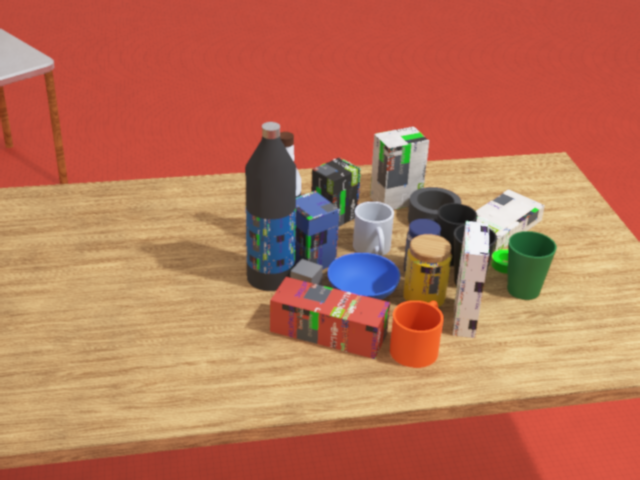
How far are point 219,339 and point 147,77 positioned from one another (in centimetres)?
261.3

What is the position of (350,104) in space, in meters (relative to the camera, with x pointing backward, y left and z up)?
(-3.818, -0.125, 0.555)

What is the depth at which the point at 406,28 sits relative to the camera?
4.54 m

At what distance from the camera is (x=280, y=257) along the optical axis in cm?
164.8

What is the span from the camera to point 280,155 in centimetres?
155.6

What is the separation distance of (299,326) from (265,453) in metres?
0.77

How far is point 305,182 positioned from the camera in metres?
2.01

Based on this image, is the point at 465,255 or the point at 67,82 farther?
the point at 67,82

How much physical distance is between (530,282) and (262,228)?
1.594ft

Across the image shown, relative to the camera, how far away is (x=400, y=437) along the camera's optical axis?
7.505 ft

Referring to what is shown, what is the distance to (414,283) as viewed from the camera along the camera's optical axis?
5.340ft

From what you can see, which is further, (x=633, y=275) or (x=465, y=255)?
(x=633, y=275)

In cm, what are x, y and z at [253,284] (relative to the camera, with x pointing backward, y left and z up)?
(-169.1, 12.1, -8.1)

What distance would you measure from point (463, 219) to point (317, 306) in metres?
0.40

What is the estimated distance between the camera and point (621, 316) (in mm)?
1658

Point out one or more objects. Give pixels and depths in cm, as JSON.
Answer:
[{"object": "mug", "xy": [373, 228], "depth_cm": 175.0}]

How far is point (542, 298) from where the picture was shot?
66.70 inches

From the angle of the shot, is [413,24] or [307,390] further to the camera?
[413,24]
